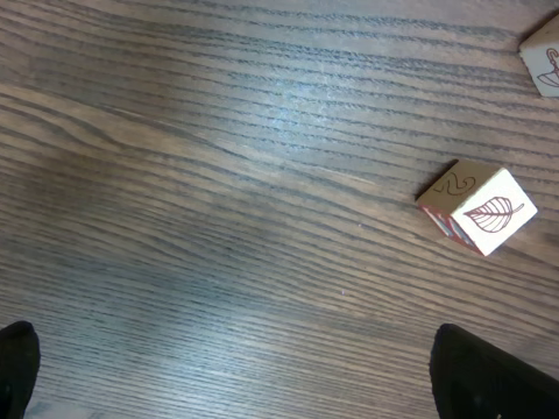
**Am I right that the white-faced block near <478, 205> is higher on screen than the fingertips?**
yes

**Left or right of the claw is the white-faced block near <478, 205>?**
right

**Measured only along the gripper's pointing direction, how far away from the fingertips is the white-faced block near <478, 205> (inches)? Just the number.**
3.1

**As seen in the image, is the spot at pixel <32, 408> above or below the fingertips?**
below

